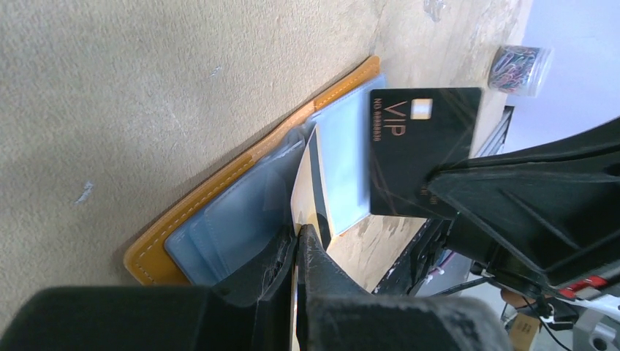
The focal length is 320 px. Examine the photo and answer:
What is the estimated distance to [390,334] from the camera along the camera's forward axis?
0.099 feet

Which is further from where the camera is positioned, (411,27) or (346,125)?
(411,27)

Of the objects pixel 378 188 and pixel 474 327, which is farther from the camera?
pixel 378 188

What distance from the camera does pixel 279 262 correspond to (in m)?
0.10

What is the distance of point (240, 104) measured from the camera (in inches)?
4.74

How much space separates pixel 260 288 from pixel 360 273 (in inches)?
8.55

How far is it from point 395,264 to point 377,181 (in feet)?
0.61

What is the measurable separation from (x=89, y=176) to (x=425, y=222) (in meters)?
0.37

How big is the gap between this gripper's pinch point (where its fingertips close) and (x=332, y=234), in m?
0.05

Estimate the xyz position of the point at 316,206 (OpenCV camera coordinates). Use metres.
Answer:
(0.001, 0.015, 0.170)

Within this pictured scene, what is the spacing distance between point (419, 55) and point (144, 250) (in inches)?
8.30

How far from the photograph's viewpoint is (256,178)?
0.13 meters

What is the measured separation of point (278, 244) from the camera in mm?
111

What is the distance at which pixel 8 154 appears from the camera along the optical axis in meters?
0.07

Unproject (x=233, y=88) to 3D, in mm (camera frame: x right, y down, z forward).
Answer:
(-30, -33, 116)

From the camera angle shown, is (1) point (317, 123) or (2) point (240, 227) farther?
(1) point (317, 123)

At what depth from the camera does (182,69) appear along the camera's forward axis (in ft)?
0.33

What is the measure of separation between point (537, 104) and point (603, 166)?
0.50 meters

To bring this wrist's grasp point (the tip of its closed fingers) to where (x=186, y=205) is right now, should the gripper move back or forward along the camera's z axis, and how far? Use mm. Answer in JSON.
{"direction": "back", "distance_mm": 35}

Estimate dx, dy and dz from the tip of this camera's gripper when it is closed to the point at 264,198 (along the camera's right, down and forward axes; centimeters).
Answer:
(-1.5, -1.6, -0.9)

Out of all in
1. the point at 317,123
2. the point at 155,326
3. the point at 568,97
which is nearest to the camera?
the point at 155,326

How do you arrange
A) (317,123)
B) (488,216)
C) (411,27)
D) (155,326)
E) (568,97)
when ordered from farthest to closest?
(568,97) > (411,27) > (488,216) > (317,123) > (155,326)

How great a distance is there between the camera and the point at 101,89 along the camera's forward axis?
8.4 centimetres

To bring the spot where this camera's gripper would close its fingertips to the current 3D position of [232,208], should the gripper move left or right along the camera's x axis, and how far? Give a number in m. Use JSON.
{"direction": "left", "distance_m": 0.026}

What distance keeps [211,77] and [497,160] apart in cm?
15.0

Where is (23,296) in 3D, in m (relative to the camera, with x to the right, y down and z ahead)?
(-0.080, 0.032, 0.086)

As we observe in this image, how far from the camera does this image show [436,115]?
0.16 metres
